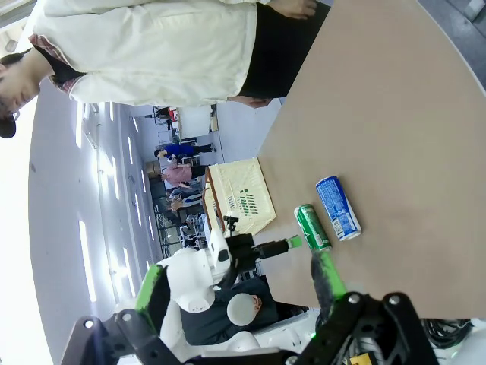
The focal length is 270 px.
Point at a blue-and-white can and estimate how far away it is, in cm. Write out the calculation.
Pixel: (339, 207)
Opposite edges: (327, 213), (349, 203)
Size in the image = sqrt((349 - 327)**2 + (213 - 203)**2) = 24 px
Physical size ~ 5.0 cm
Depth = focal length * physical size / size in the image = 270 * 5.0 / 24 = 56.2 cm
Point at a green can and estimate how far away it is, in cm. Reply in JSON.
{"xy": [313, 226], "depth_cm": 68.0}
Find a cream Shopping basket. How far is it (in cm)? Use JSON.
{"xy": [243, 199], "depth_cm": 99.0}
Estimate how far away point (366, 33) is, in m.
0.384
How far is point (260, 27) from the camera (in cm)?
61.5
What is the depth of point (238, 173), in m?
1.020
